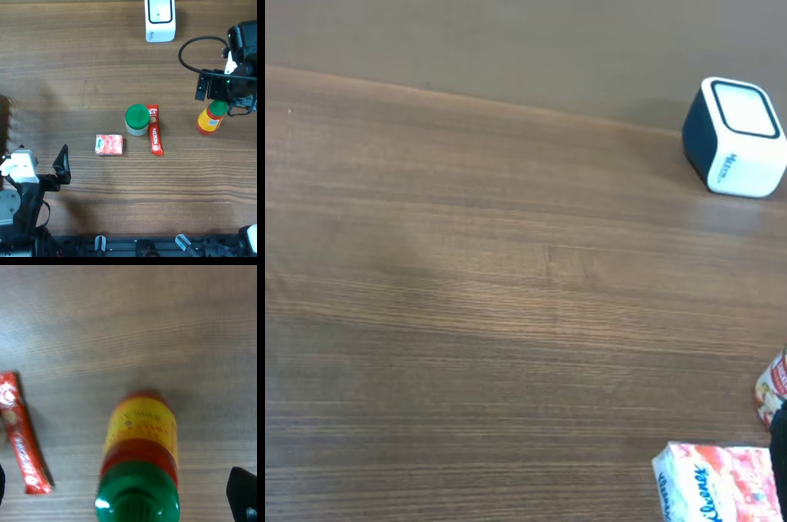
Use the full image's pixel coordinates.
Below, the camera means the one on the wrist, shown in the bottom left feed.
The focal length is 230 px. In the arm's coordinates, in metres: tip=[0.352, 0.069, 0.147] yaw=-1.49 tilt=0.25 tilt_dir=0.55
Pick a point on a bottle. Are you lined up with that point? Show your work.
Bottle: pixel (141, 452)
Going straight down, the gripper lands at: (121, 447)
Error right in the picture: about 0.010 m
Error up in the picture: about -0.002 m
Picture right, in the arm's axes = (cos(yaw), sin(yaw)) = (cos(-1.49), sin(-1.49)) = (0.081, -0.997)
Picture up, in the arm's axes = (-sin(yaw), cos(yaw)) = (0.997, 0.081)
Move = error right * picture right + error up * picture up = 0.010 * (0.081, -0.997) + (-0.002) * (0.997, 0.081) = (-0.001, -0.010) m
New position = tip + move = (0.352, 0.069) + (-0.001, -0.010) = (0.351, 0.059) m
Length of the move = sqrt((-0.001)^2 + (-0.010)^2) = 0.010 m
Lined up (within 0.02 m)? 0.010 < 0.02, so yes
